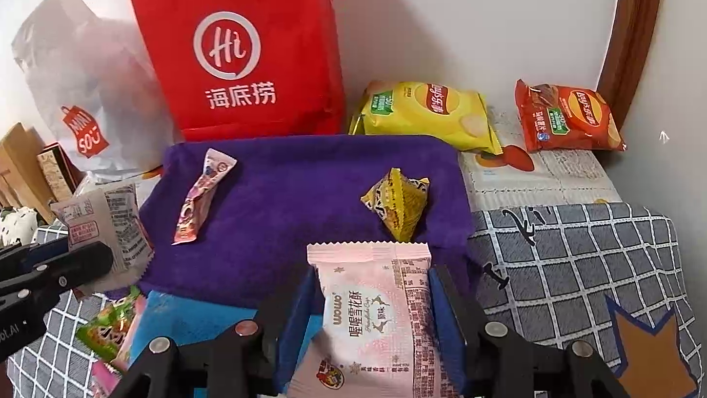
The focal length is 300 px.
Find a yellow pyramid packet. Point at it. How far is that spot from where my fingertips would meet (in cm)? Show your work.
Where the fingertips would meet: pixel (374, 278), depth ≈ 12.9 cm
Yellow pyramid packet: pixel (396, 199), depth ≈ 24.2 cm
Forward = object depth − fingertip depth = 24.2 − 12.9 = 11.3 cm
Right of the fingertips ≈ 1.8 cm
Down from the fingertips ≈ -3.3 cm
Distance = √(forward² + right² + down²) = √(11.3² + 1.8² + (-3.3)²) = 11.9 cm
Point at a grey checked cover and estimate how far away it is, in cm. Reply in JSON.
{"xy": [556, 262], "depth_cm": 25.0}
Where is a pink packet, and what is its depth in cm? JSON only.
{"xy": [372, 362], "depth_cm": 8.5}
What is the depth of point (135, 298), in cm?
19.4
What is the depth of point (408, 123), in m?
0.35
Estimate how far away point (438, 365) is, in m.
0.08
